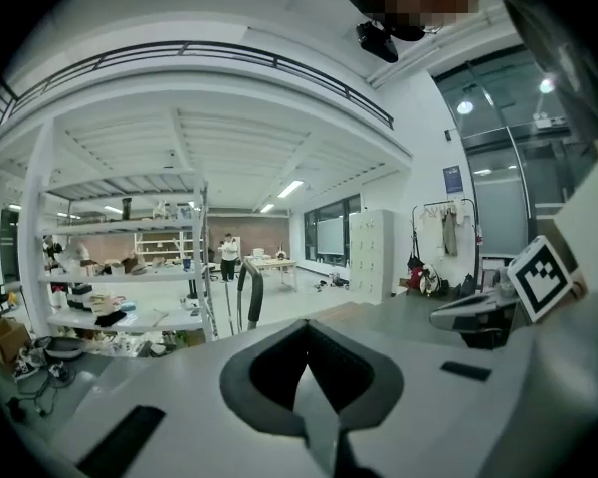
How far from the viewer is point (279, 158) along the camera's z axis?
9.136ft

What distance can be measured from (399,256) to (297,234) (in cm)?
420.4

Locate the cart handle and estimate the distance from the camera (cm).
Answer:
(255, 294), 44.4 cm

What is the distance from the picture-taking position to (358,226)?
126.16 inches

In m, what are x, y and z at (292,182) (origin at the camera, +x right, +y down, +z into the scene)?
(-0.132, -1.218, 3.157)

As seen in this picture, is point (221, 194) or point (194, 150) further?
point (221, 194)

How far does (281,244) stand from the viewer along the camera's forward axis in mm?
6243

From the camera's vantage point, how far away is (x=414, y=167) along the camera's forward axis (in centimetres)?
238.6

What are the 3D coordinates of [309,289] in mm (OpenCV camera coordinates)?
(255, 1308, 3772)

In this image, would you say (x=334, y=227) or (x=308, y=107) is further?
(x=334, y=227)

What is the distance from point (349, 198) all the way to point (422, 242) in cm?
268.2

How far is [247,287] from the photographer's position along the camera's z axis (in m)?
4.032

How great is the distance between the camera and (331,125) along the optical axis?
1.569 m

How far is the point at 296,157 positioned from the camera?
8.515 ft

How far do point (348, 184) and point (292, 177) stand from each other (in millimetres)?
1517

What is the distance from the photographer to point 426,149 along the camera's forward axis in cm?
211.3

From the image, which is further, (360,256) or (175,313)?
(360,256)

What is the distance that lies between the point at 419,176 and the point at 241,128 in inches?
124.44
